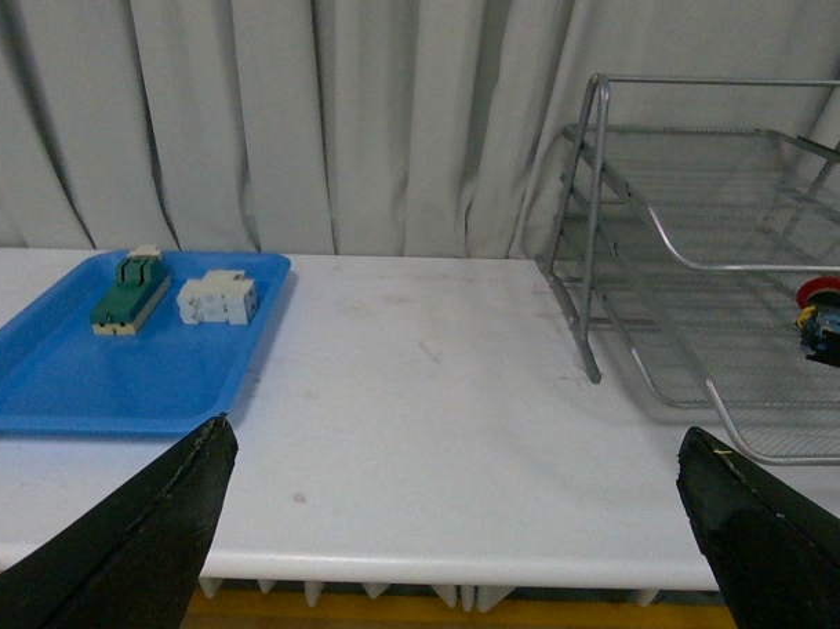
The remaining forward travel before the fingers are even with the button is 276 millimetres.
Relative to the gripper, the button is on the right.
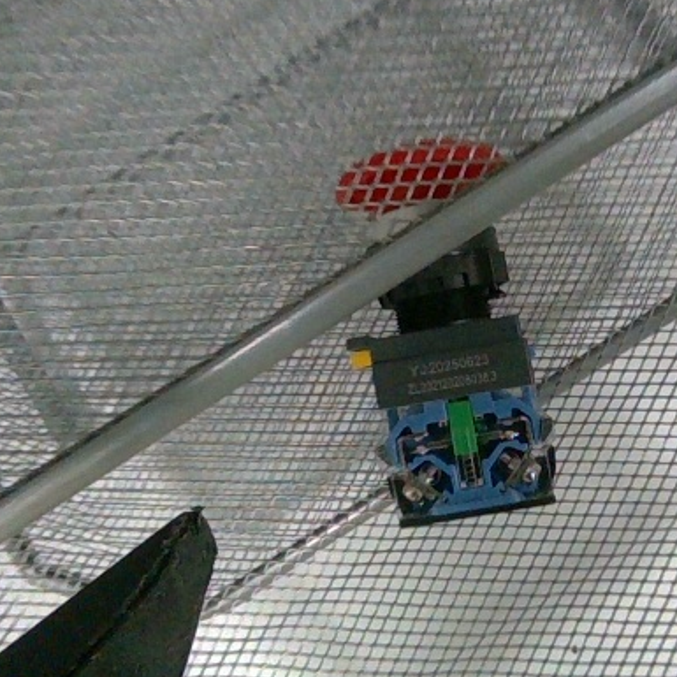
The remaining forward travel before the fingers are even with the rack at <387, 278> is 27 millimetres.
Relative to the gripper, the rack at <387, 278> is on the left.
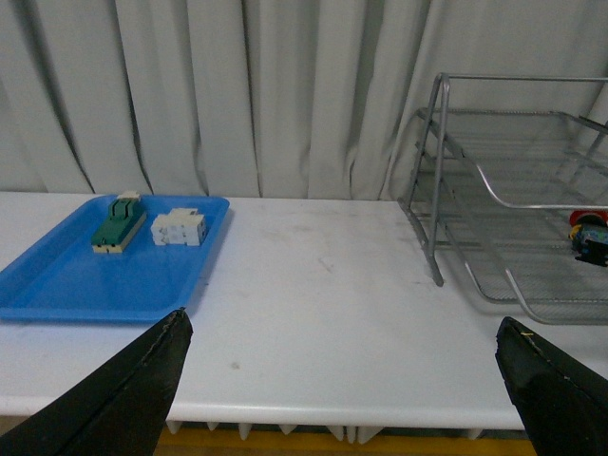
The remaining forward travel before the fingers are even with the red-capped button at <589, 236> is 287 millimetres.
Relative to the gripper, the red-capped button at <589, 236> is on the right.
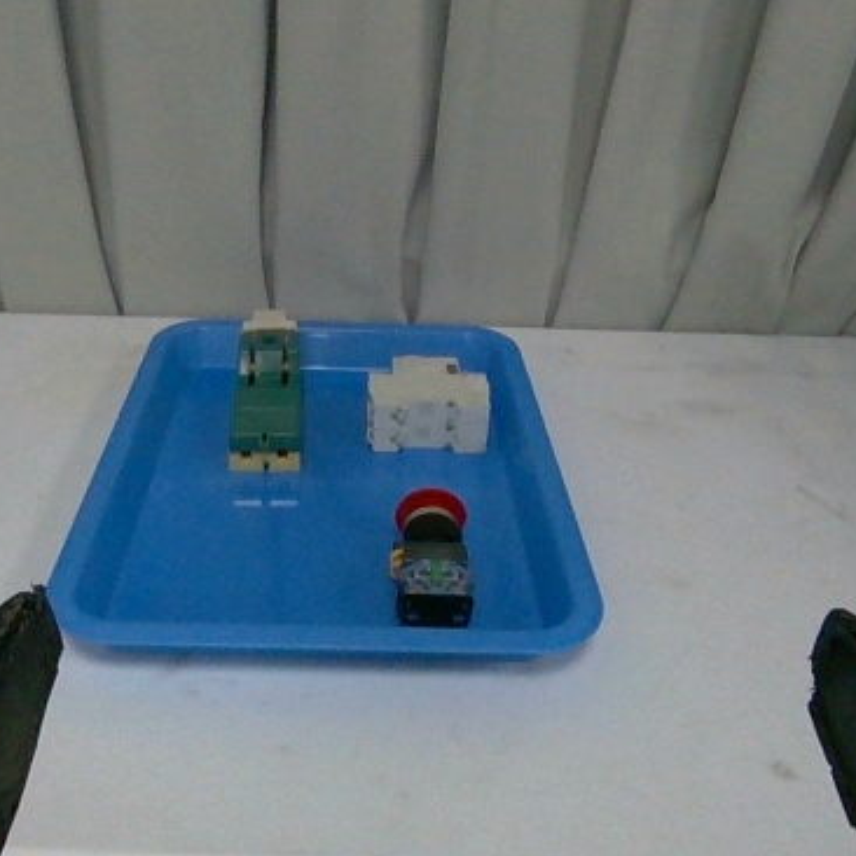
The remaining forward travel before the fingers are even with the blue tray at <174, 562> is 319 millimetres.
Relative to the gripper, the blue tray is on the left.
